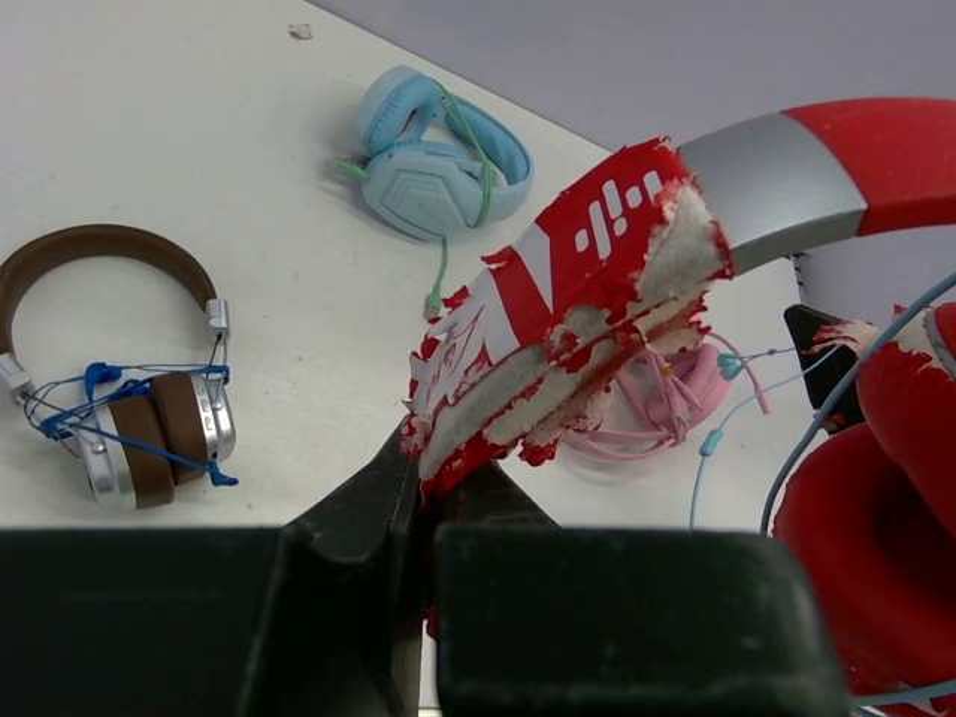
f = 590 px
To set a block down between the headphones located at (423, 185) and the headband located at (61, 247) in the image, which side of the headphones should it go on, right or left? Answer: left
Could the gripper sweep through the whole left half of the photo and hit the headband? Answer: yes
